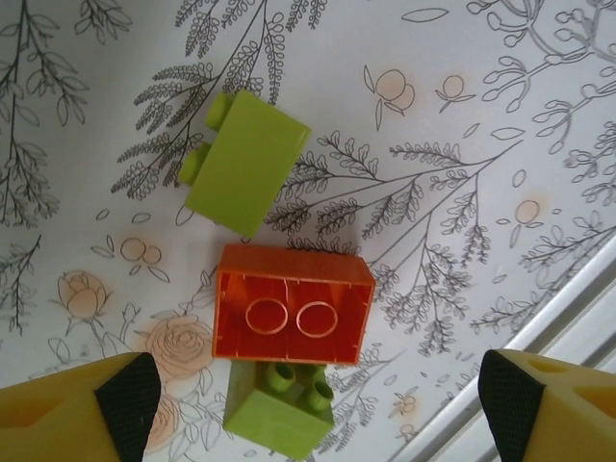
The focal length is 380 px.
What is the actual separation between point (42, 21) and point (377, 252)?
123mm

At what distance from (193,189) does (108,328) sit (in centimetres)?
8.0

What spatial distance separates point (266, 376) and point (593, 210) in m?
0.133

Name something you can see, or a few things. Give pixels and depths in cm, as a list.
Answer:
- orange brick (294, 303): 11.8 cm
- lime brick (280, 409): 11.7 cm

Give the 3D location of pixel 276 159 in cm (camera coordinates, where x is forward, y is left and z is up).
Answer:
(9.0, 0.8, 1.7)

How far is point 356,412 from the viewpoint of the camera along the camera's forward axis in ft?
0.533

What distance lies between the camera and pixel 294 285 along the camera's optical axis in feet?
0.388

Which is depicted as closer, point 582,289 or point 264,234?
point 264,234

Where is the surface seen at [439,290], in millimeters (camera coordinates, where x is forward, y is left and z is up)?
(145, -50, -23)

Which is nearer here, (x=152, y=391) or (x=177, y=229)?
(x=152, y=391)

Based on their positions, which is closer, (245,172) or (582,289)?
(245,172)

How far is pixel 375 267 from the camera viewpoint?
0.138m

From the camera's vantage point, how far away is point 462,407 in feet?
0.552

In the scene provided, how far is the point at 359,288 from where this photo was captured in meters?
0.117

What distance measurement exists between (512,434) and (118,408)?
0.274 ft

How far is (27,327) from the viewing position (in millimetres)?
133

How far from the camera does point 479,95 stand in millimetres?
120

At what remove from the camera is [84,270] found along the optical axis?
0.128m
